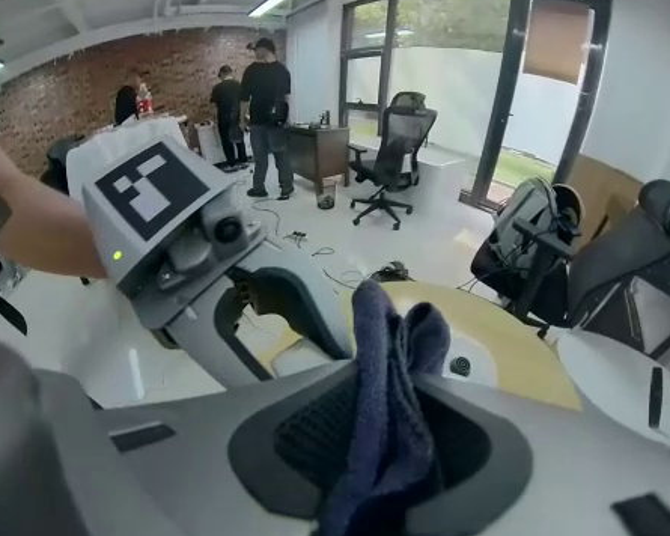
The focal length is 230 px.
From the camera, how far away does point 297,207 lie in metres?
2.38

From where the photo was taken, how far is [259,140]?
228.0 cm

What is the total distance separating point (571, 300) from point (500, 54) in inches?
93.52

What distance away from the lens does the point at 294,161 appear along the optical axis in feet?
8.84

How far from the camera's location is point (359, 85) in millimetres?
2754

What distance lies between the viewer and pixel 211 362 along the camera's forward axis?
0.12 meters

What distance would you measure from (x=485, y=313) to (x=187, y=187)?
1.710 ft

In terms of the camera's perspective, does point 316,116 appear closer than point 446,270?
No

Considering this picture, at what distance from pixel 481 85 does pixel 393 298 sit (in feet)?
8.44

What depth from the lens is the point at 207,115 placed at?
314.2 centimetres

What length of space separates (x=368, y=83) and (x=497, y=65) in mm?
1828

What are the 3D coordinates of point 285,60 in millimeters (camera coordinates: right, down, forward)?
(-1102, -3719, 3258)

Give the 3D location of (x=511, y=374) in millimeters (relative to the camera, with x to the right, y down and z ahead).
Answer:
(302, 200, 309)

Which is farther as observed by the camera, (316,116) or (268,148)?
(316,116)

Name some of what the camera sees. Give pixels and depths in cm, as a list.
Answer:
- cloth (389, 428): 8.2 cm

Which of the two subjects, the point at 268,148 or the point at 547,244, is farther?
the point at 268,148

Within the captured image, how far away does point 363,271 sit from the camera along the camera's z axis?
5.123 ft

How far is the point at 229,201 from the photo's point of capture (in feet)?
0.44
